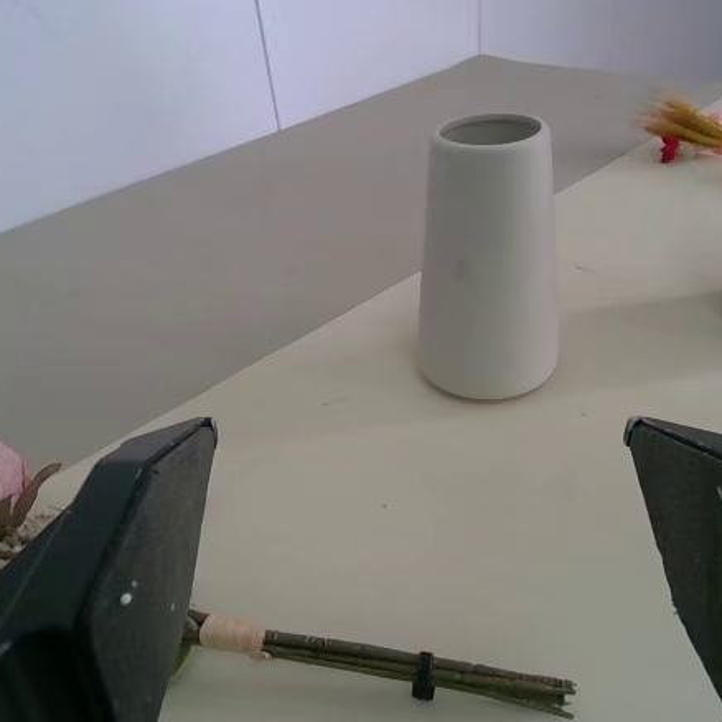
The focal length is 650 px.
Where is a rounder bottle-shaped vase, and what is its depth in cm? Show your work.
Pixel: (487, 285)
Edges: (488, 116), (488, 398)
Size in the image = 398 - 116 = 282 px
True size ≈ 14.3 cm
Depth = focal length × true size / size in the image = 650 × 14.3 / 282 = 33.0 cm
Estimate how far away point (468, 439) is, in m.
0.337
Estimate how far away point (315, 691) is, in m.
0.237
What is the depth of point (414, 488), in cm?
31.3
